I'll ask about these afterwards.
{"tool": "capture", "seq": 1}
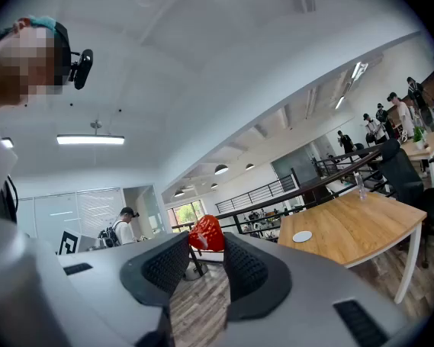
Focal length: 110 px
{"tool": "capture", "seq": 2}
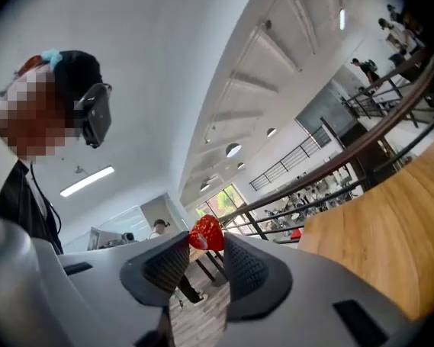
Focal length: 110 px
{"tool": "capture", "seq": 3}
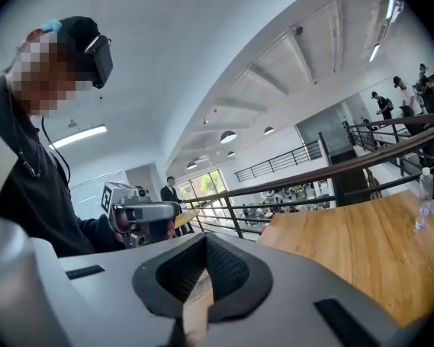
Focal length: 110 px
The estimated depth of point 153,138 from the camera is 2.93 meters.
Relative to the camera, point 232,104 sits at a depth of 3.79 meters.
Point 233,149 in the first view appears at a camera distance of 5.87 meters.
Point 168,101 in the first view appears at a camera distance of 2.23 meters.
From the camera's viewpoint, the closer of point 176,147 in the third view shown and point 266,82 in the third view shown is point 176,147 in the third view shown.
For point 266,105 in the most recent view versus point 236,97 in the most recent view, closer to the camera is point 236,97 in the most recent view.
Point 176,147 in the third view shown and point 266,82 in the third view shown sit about 3.87 meters from each other.
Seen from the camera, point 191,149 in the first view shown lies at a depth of 2.28 meters.
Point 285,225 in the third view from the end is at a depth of 1.07 meters.
